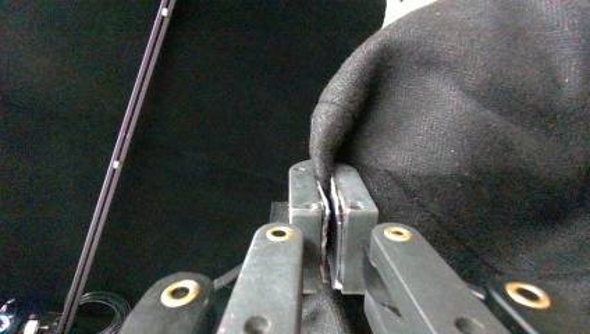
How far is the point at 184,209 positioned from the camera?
1204 millimetres

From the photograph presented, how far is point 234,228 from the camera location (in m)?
1.30

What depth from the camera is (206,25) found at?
42.48 inches

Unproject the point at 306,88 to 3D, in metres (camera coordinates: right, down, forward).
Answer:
(0.051, -0.325, 1.257)

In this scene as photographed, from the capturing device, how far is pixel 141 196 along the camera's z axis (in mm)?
1133

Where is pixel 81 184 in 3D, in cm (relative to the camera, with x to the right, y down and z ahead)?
(-74.3, 6.2, 104.8)

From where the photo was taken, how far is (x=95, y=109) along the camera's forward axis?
1.01 meters

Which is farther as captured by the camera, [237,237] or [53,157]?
[237,237]

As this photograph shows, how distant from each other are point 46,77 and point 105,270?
72.2 centimetres

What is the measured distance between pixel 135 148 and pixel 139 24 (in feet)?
1.38

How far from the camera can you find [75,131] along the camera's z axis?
1.01m

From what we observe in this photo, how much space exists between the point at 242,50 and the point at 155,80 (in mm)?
333

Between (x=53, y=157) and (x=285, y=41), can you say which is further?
(x=285, y=41)

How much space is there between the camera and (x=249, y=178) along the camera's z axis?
1263 millimetres

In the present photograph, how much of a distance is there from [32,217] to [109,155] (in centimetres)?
32.7

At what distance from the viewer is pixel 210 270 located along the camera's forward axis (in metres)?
1.31

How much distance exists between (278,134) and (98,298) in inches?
37.99

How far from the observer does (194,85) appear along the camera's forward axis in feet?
3.63

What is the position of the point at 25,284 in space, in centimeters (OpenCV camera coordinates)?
(-95.6, 42.0, 107.0)

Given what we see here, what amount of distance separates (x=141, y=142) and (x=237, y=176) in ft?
1.23
